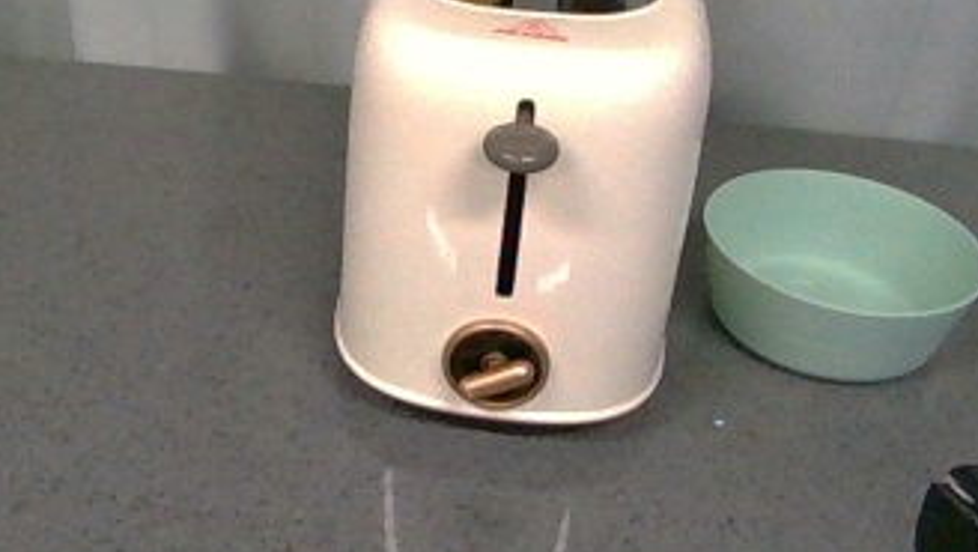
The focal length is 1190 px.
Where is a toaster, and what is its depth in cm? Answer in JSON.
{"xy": [526, 129], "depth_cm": 37.6}
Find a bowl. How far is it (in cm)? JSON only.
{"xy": [845, 278], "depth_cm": 57.1}
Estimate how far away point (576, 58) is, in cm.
38.7
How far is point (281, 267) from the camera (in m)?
0.574
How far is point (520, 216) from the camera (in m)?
0.397
